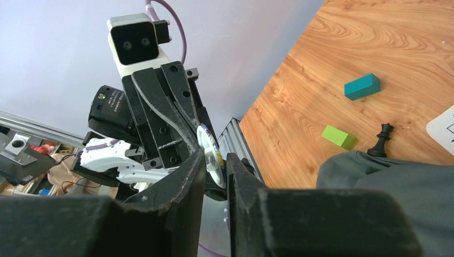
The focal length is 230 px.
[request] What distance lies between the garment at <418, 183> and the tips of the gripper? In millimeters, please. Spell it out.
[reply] Two hundred sixty-three millimetres
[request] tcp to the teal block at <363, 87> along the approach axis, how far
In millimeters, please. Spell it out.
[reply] Two hundred twenty millimetres
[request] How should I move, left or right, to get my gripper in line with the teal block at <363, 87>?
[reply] Right
